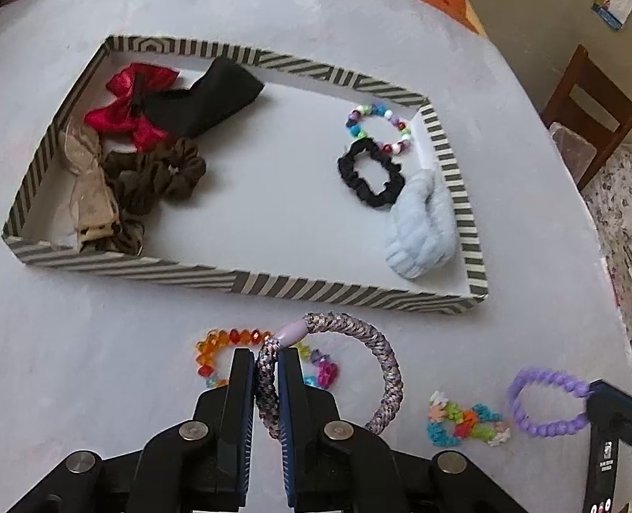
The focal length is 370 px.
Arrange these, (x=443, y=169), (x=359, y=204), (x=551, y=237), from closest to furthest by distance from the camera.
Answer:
(x=359, y=204)
(x=443, y=169)
(x=551, y=237)

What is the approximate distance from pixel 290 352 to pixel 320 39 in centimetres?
37.9

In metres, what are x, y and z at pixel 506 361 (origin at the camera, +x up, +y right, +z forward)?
(-0.089, 0.170, 0.281)

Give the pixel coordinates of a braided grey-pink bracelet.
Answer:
(376, 360)

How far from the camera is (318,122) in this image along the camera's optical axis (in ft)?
1.067

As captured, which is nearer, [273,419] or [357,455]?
[357,455]

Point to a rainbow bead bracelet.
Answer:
[230, 342]

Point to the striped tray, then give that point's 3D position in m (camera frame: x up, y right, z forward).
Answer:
(242, 282), at (-0.015, -0.042, 0.208)

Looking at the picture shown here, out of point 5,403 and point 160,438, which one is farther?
point 5,403

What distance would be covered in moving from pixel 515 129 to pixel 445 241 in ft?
1.185

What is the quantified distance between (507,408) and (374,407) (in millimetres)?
135

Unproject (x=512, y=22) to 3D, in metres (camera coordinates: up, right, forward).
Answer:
(0.598, 0.532, 0.703)

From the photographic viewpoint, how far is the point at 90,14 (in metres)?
0.285

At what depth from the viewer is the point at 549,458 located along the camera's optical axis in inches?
10.04

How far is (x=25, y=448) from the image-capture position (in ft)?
0.452

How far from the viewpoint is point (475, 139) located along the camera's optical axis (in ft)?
1.370

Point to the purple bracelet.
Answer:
(543, 402)

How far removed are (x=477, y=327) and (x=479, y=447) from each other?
0.099 m

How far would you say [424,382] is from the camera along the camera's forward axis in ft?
0.803

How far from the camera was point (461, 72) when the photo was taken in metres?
0.454

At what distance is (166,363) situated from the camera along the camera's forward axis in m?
0.193

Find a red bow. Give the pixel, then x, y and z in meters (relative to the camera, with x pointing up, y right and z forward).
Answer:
(131, 104), at (0.121, -0.140, 0.240)

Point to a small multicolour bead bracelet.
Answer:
(467, 415)
